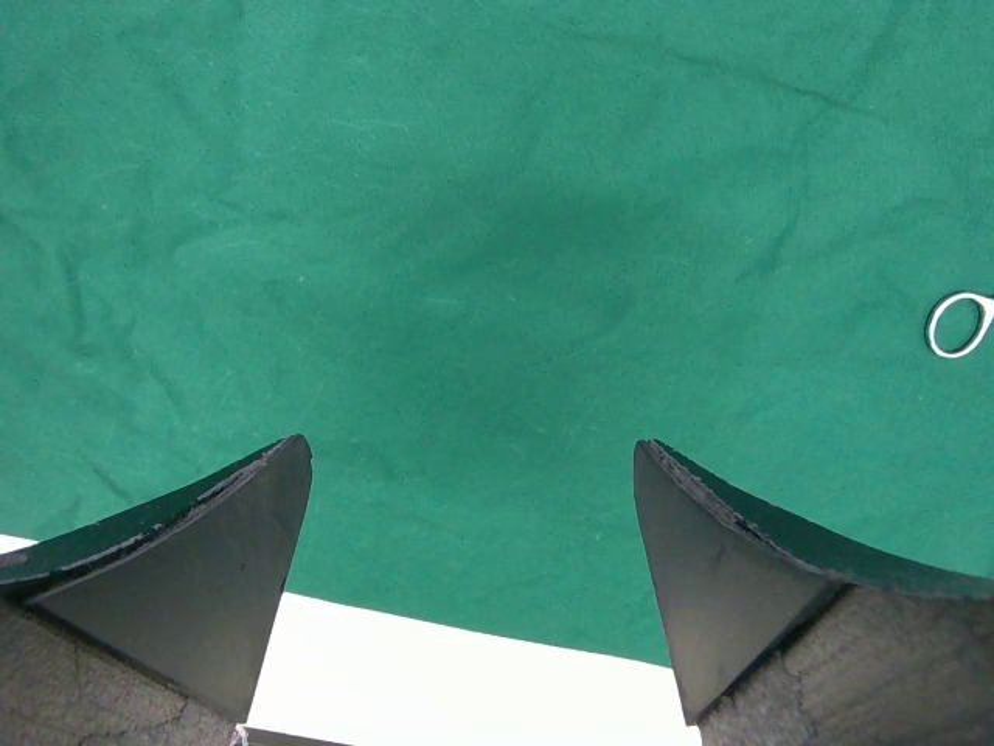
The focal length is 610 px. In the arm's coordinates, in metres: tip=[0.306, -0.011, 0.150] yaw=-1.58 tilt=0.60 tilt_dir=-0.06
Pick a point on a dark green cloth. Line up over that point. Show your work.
Dark green cloth: at (474, 244)
Spot straight below the gripper: (478, 334)
Error right in the picture: about -0.001 m
Error up in the picture: about 0.040 m
Picture right, in the arm's axes = (cos(yaw), sin(yaw)) = (cos(-1.58), sin(-1.58)) = (-0.009, -1.000)
Picture up, in the arm's axes = (-sin(yaw), cos(yaw)) = (1.000, -0.009)
Move = error right * picture right + error up * picture up = -0.001 * (-0.009, -1.000) + 0.040 * (1.000, -0.009) = (0.040, 0.001) m
Target = tip + move = (0.306, -0.011) + (0.040, 0.001) = (0.346, -0.010) m
Length of the move = sqrt(0.040^2 + 0.001^2) = 0.040 m
Lined up before moving (within 0.02 m)? 0.040 >= 0.02, so no
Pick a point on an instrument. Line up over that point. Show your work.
Instrument: at (985, 303)
Spot straight below the gripper: (478, 334)
Error right in the picture: about 0.233 m
Error up in the picture: about 0.014 m
Picture right, in the arm's axes = (cos(yaw), sin(yaw)) = (cos(-1.58), sin(-1.58)) = (-0.009, -1.000)
Picture up, in the arm's axes = (-sin(yaw), cos(yaw)) = (1.000, -0.009)
Move = error right * picture right + error up * picture up = 0.233 * (-0.009, -1.000) + 0.014 * (1.000, -0.009) = (0.012, -0.233) m
Target = tip + move = (0.306, -0.011) + (0.012, -0.233) = (0.318, -0.244) m
Length of the move = sqrt(0.012^2 + (-0.233)^2) = 0.233 m
Lined up before moving (within 0.02 m)? 0.233 >= 0.02, so no
